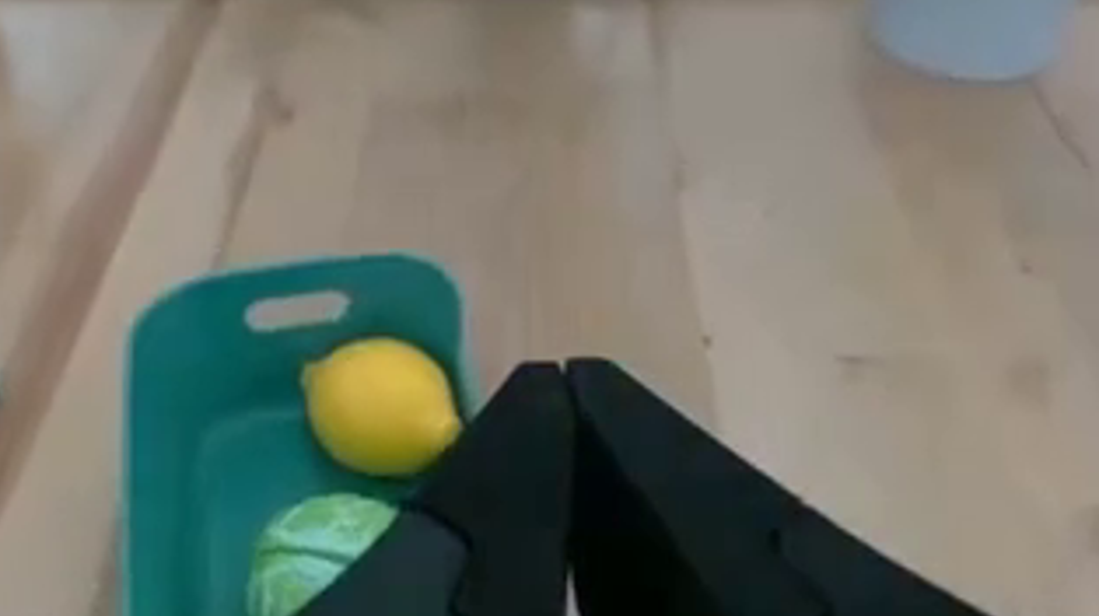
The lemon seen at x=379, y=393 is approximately 4.5 centimeters in width.
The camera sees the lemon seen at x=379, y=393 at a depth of 35.0 centimeters.
